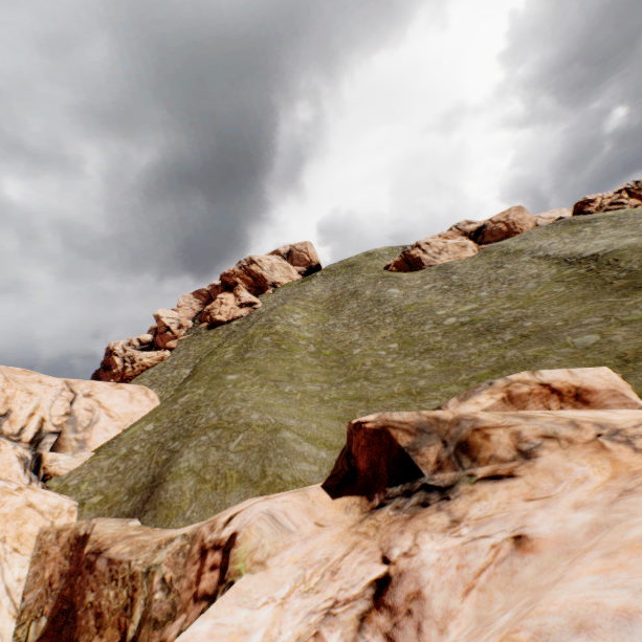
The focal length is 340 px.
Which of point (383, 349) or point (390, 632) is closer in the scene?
point (390, 632)

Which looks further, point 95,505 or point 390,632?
point 95,505

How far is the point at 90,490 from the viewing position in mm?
18549

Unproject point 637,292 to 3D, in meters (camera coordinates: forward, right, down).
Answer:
(19.73, 18.39, -1.62)

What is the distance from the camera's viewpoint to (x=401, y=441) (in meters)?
11.2

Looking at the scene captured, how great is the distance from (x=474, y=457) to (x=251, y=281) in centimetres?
7461

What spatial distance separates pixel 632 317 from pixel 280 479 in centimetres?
1965

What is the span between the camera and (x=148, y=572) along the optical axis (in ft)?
34.0

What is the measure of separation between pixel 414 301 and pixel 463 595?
37628mm

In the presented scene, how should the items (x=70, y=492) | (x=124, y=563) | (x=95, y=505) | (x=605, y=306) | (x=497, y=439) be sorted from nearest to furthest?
(x=497, y=439), (x=124, y=563), (x=95, y=505), (x=70, y=492), (x=605, y=306)

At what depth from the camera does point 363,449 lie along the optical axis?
12454mm

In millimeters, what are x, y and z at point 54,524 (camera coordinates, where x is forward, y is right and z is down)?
(15706, -12660, 9678)

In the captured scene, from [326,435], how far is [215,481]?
578cm

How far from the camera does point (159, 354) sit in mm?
65827

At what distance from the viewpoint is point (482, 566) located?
5234 mm

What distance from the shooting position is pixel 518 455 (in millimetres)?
8490

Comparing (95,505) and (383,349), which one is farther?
(383,349)

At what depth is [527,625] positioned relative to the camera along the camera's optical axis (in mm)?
2621

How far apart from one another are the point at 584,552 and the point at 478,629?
1.61 meters

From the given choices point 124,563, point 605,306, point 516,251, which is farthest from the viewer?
point 516,251

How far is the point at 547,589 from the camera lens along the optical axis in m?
3.33

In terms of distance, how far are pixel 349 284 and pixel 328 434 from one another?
48325mm

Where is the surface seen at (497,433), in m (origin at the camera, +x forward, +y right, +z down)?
(9.26, 4.87, 3.10)
